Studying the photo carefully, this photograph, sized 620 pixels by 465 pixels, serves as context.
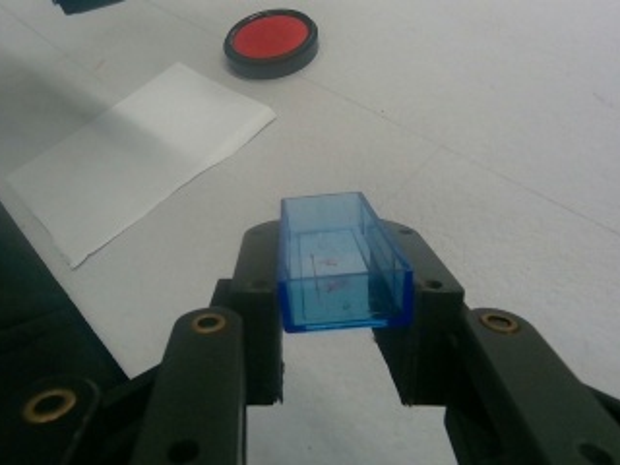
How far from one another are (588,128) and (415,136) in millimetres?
92

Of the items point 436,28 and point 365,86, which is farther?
point 436,28

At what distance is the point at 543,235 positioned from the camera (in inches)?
7.99

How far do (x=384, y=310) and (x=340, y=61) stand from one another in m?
0.26

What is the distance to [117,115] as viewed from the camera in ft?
0.95

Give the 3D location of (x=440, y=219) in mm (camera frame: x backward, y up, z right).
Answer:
(-214, 6, 65)

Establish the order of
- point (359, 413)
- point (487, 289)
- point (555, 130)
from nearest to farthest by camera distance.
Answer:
point (359, 413), point (487, 289), point (555, 130)

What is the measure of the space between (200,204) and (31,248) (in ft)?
0.33

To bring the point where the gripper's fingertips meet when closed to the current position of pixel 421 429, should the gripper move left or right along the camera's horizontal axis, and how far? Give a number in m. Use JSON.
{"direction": "right", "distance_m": 0.039}

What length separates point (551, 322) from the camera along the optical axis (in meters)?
0.18

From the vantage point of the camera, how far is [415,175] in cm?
23.2

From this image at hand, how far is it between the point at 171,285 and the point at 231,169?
79 millimetres

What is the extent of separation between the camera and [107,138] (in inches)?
10.92

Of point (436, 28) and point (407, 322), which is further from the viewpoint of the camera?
point (436, 28)

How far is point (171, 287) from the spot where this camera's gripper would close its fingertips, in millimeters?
123

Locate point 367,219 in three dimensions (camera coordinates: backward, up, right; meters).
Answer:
(-0.110, 0.003, 0.015)

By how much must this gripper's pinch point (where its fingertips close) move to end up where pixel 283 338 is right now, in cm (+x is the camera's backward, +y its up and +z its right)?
(-7.6, -4.1, -1.5)

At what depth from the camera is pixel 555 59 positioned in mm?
272

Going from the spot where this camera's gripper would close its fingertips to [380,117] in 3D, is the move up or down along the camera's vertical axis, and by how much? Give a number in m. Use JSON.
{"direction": "up", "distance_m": 0.077}

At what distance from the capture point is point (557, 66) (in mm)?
267

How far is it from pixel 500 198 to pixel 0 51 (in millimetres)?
423

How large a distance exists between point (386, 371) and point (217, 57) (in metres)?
0.26

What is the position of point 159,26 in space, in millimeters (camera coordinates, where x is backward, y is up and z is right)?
(-351, 176, -128)

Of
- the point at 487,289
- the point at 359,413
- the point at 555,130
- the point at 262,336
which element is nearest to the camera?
the point at 262,336

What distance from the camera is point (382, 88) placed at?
274mm

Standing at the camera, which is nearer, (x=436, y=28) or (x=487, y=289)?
(x=487, y=289)

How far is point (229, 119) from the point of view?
274 millimetres
